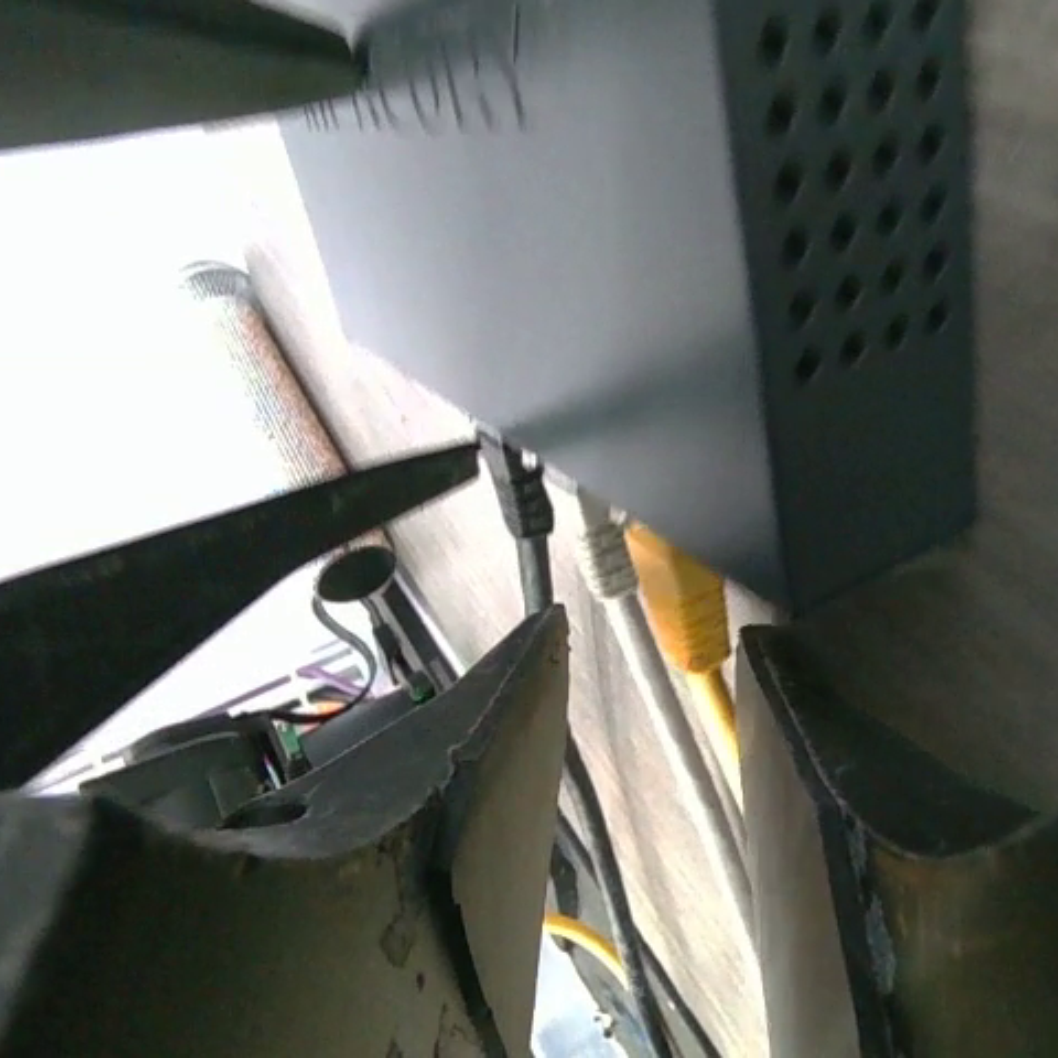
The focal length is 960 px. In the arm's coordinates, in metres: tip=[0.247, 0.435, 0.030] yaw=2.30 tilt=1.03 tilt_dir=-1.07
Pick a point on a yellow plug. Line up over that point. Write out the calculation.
Yellow plug: at (686, 600)
Where the gripper would land: (650, 636)
Offset right in the picture ~ 0.008 m
Offset up in the picture ~ 0.014 m
Picture right, in the arm's axes = (cos(yaw), sin(yaw)) = (cos(2.30), sin(2.30)) = (-0.666, 0.746)
Picture up, in the arm's axes = (-sin(yaw), cos(yaw)) = (-0.746, -0.666)
Move = offset right * picture right + offset up * picture up = 0.008 * (-0.666, 0.746) + 0.014 * (-0.746, -0.666) = (-0.016, -0.003) m
Target = tip + move = (0.247, 0.435) + (-0.016, -0.003) = (0.231, 0.432) m
Distance to move = sqrt((-0.016)**2 + (-0.003)**2) = 0.016 m
Already lined up (within 0.02 m)? 0.016 < 0.02, so yes
